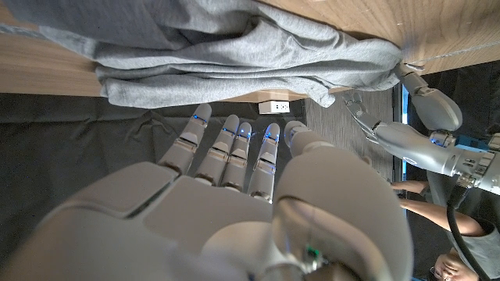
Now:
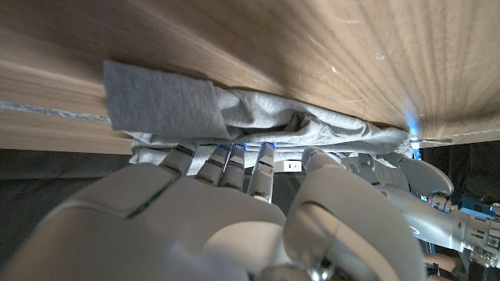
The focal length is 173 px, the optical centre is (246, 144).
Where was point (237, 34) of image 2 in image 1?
out of view
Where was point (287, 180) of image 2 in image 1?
[276, 122]
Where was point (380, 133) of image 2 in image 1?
[356, 44]
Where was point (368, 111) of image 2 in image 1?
[342, 17]
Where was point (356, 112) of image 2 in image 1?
[329, 19]
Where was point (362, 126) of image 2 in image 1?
[335, 35]
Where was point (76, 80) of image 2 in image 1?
out of view
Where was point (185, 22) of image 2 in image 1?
out of view
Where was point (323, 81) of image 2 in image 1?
out of view
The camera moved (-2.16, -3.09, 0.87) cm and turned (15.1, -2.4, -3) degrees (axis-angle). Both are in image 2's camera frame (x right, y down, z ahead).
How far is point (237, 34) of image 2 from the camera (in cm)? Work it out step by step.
Match in image 1: out of view, so can't triangulate
Estimated depth ≈ 7.9 cm
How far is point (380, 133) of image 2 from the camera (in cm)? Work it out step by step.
Match in image 1: (356, 44)
Lens distortion: small, but non-square pixels can throw off triangulation
Estimated depth ≈ 22.0 cm
